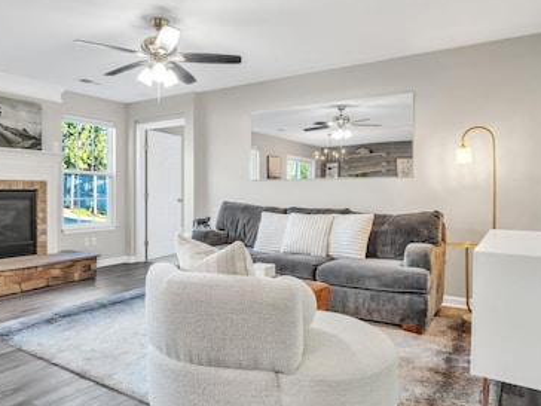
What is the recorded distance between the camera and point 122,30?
3.52 meters

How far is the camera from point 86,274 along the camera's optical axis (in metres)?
5.13

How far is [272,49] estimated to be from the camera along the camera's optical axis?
4.16 m

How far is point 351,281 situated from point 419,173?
60.1 inches

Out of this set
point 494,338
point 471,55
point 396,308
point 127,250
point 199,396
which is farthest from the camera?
point 127,250

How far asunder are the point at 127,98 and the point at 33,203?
6.74 feet

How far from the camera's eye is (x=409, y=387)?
249 cm

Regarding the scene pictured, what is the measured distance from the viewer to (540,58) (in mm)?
3886

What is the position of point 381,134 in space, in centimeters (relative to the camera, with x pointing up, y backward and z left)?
(76, -465, -120)

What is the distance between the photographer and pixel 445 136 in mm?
4312

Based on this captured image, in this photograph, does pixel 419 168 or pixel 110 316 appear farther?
pixel 419 168

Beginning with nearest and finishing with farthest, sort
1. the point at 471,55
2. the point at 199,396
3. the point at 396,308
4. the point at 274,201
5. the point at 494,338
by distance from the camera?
1. the point at 199,396
2. the point at 494,338
3. the point at 396,308
4. the point at 471,55
5. the point at 274,201

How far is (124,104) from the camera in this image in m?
6.45

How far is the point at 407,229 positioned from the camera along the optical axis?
4085mm

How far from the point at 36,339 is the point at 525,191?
14.2ft

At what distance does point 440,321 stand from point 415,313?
49cm

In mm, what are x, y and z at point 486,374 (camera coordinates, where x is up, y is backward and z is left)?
(-836, -2167, -1053)

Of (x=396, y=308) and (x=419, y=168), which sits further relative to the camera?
(x=419, y=168)

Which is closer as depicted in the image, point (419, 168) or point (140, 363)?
point (140, 363)

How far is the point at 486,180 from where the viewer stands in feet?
13.6

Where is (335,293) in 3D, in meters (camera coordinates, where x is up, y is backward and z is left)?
(-0.79, -3.73, -0.55)

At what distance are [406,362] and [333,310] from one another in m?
0.97

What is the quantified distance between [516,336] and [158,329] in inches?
66.3
